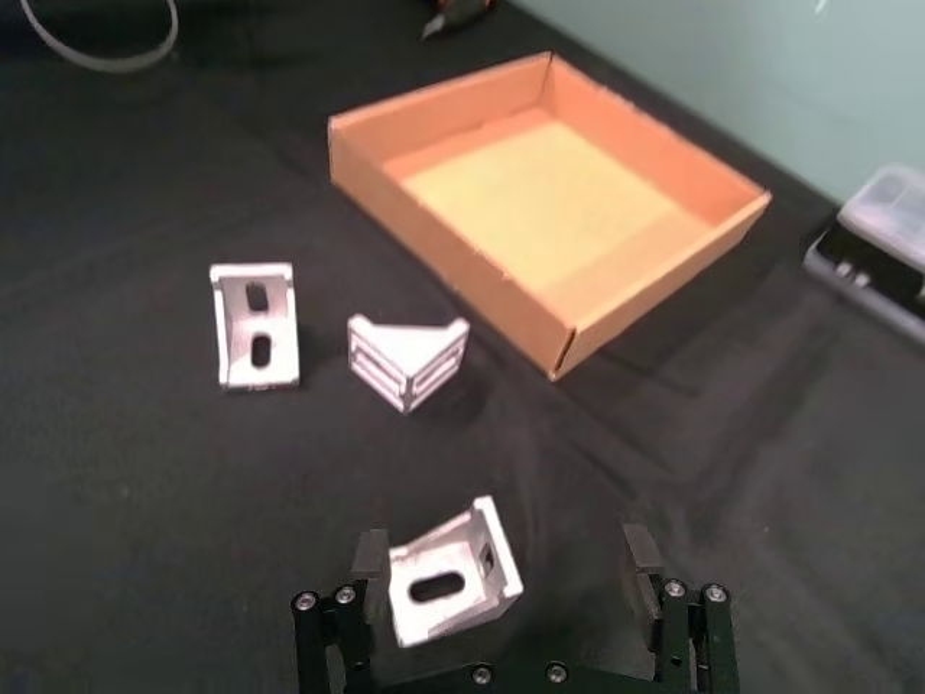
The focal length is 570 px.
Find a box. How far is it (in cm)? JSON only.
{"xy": [448, 275], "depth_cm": 31.8}
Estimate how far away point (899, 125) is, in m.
0.606
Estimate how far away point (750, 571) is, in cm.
25.0
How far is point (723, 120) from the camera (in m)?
0.744
